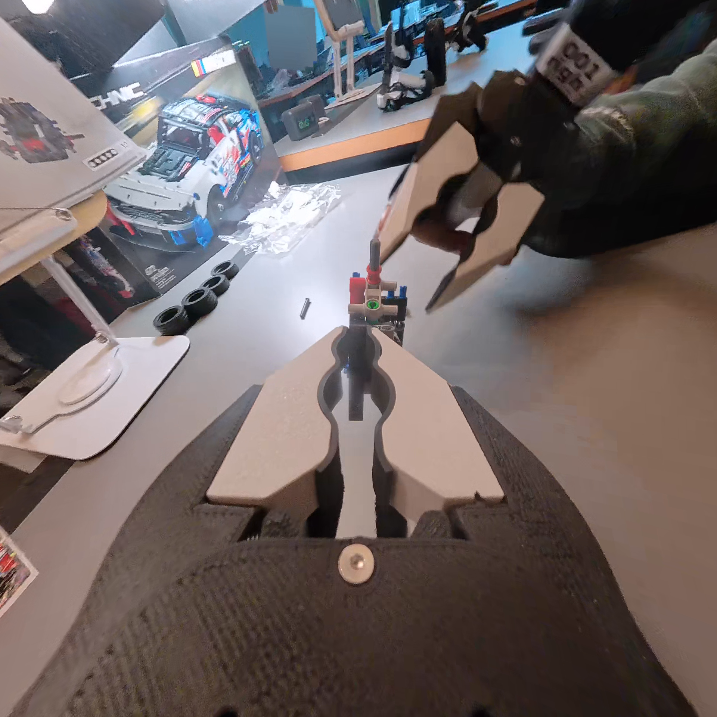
The difference in camera distance, the spot at x=635, y=483 minus the spot at x=504, y=487, is 98mm.
Seen from the camera, the spot at x=360, y=254 lies at a depth of 419mm.
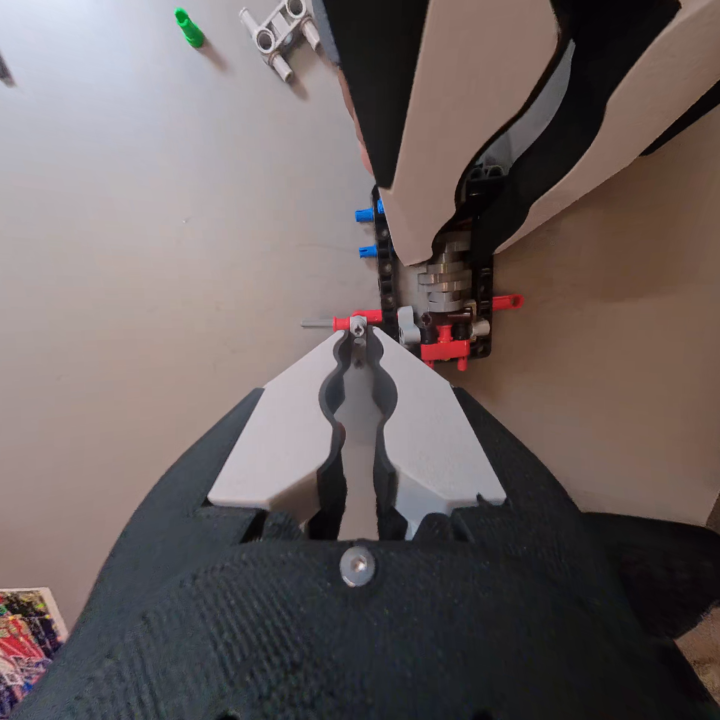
The difference in camera distance, the spot at x=81, y=58 minus the spot at x=180, y=509, is 57mm.
Seen from the camera, the spot at x=81, y=392 lies at a depth of 166mm.
